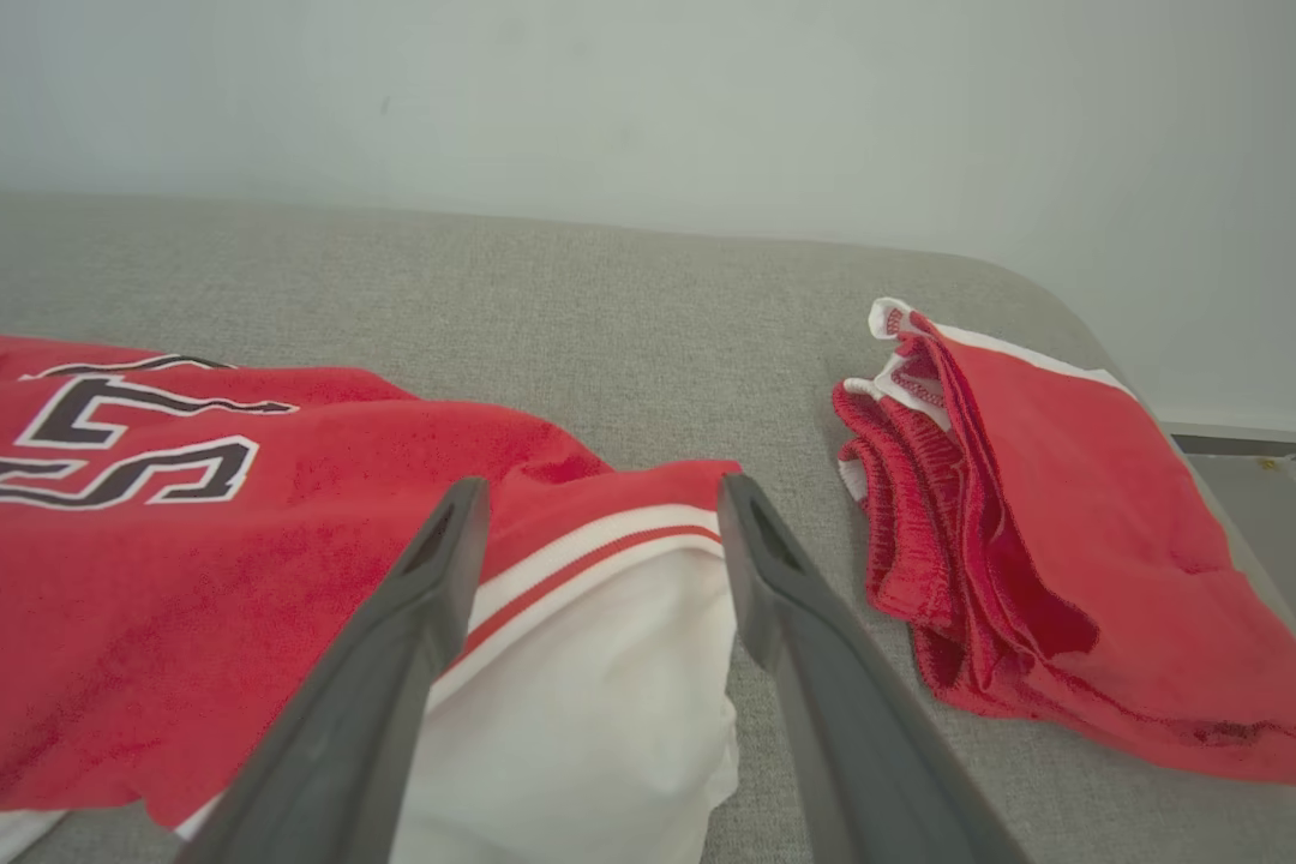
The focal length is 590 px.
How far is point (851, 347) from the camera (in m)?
0.292
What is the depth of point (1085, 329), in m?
0.366
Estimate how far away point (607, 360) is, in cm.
26.2
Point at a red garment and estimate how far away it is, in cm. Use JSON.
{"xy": [1093, 625], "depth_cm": 15.0}
